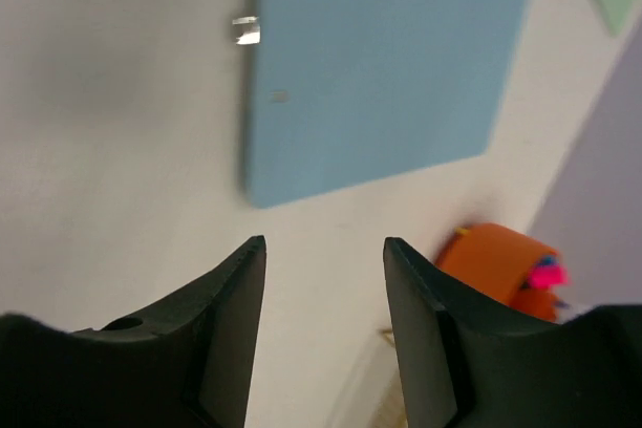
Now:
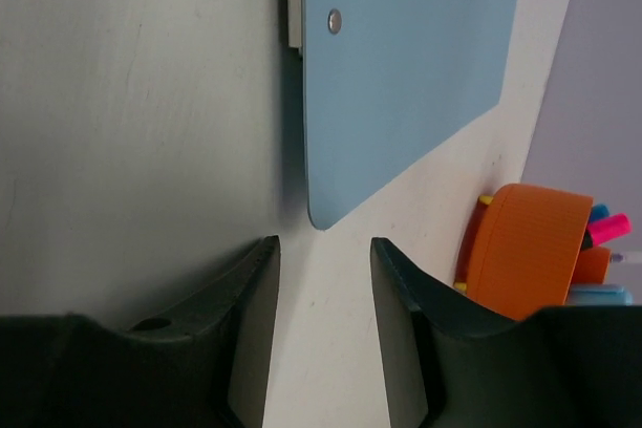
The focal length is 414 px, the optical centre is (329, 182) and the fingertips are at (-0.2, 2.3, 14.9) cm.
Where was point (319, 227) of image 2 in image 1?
[250, 207]
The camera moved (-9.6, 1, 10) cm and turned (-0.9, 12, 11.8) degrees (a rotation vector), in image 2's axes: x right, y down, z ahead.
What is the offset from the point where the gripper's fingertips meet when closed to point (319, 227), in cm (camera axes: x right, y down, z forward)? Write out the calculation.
Match in image 1: (250, 207)
Lens distortion: small
Corrected for the turn = (250, 207) rotated by (0.9, -12, -11.8) degrees = (163, 228)
Shift in x = 163 - 319 = -156 px
Pixels from centre = 163 - 329 = -166 px
Depth = (focal length · move right - pixels from centre · move ahead) / shift = (414 · (-9.6) - (-166) · 10) / (-156) = (-3974.4 - (-1660)) / (-156) = -2314.4 / (-156) = 14.8 cm
Right of the camera = (x - centre x) · depth / focal length = (319 - 329) · 14.8 / 414 = -0.4 cm
Down from the camera = (y - centre y) · depth / focal length = (227 - 182) · 14.8 / 414 = 1.6 cm
From the fingertips = (right, down, depth) - fingertips = (-0.4, 1.6, 14.8) - (-0.2, 2.3, 14.9) = (-0.2, -0.7, -0.1) cm
Would closing now pinch that exact spot? yes
